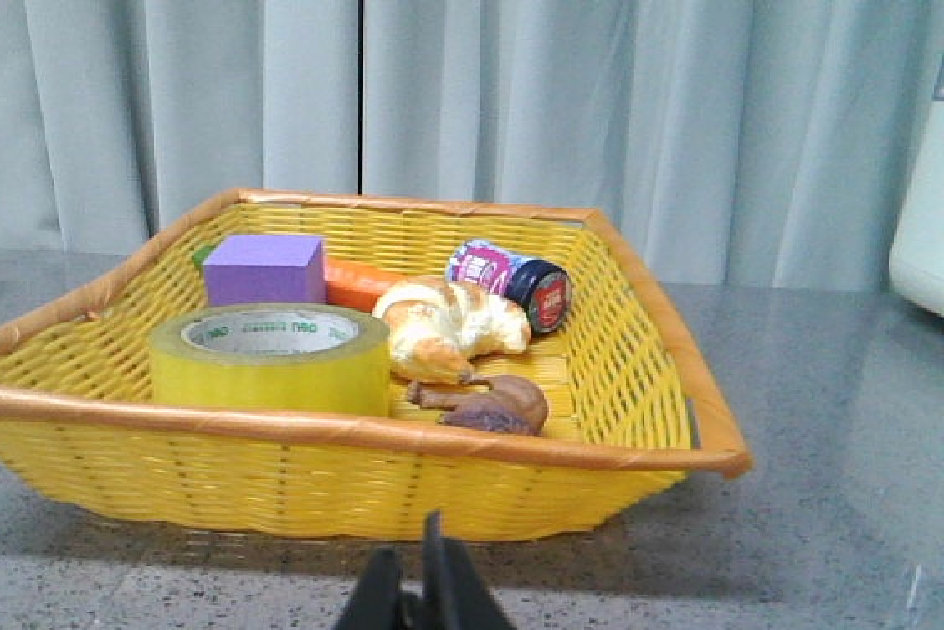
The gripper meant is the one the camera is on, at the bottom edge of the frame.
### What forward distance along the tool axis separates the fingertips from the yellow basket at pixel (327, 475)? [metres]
0.158

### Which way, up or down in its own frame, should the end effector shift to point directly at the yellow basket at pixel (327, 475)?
down

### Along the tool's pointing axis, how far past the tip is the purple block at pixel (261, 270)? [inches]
14.2

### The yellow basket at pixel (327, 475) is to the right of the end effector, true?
No

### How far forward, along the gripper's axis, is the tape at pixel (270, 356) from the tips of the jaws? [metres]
0.228

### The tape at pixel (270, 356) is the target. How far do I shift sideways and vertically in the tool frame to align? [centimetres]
left by 6.0, down by 4.0

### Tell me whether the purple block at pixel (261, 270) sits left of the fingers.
Yes

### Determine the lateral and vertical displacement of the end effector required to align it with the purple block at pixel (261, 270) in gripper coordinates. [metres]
left by 0.086, down by 0.033

